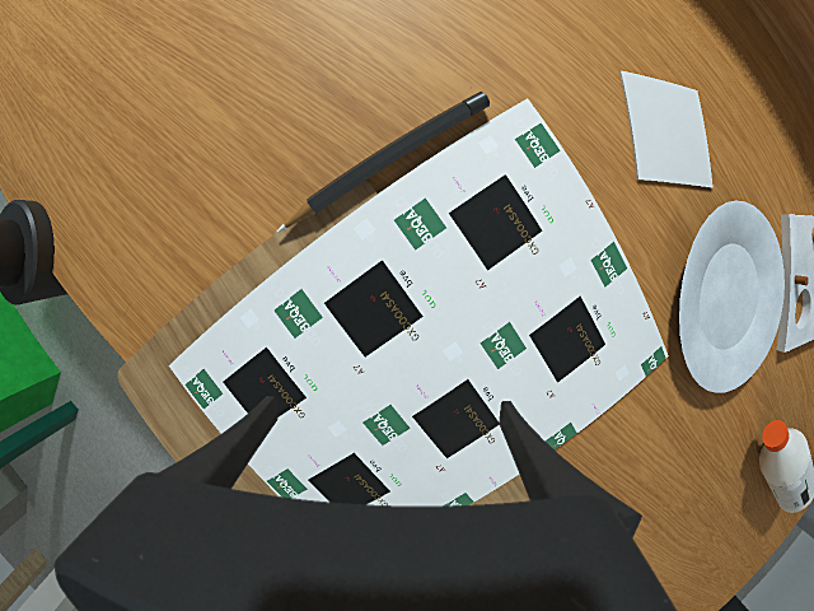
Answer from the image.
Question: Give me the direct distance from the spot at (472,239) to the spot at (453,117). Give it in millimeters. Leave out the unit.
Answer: 73

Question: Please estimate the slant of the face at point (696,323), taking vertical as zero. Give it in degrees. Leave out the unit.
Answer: 69

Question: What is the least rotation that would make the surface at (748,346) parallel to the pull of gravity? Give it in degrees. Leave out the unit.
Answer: 67

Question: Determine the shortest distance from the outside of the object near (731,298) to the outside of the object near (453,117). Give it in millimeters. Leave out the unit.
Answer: 170

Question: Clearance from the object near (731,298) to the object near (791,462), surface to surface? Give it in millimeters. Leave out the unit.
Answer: 79

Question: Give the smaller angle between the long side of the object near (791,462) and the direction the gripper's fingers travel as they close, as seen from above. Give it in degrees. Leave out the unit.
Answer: 38

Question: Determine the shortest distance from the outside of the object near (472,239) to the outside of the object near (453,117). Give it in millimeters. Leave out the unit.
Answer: 8

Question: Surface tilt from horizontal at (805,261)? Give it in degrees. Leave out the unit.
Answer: 0

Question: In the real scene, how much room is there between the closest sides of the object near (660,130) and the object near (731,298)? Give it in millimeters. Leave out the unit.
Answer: 18

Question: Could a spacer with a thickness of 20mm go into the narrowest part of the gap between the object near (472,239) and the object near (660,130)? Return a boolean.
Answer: True

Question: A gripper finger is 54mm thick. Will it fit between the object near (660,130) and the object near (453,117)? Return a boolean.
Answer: True

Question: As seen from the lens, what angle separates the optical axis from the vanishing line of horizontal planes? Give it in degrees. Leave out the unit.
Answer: 81

